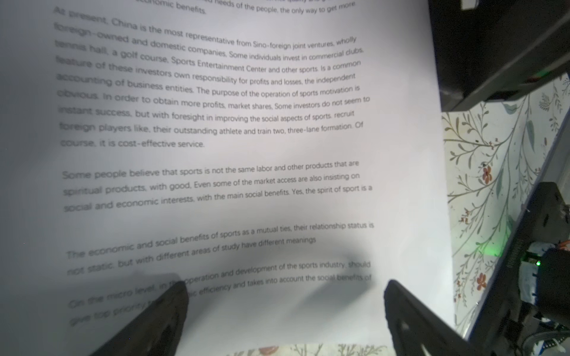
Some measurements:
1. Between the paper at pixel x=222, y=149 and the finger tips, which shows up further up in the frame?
the paper at pixel x=222, y=149
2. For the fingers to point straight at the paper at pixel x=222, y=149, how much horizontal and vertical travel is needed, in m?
left 0.031 m; up 0.054 m
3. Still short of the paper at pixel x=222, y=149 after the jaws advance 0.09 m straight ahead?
no
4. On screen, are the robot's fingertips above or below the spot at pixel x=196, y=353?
above
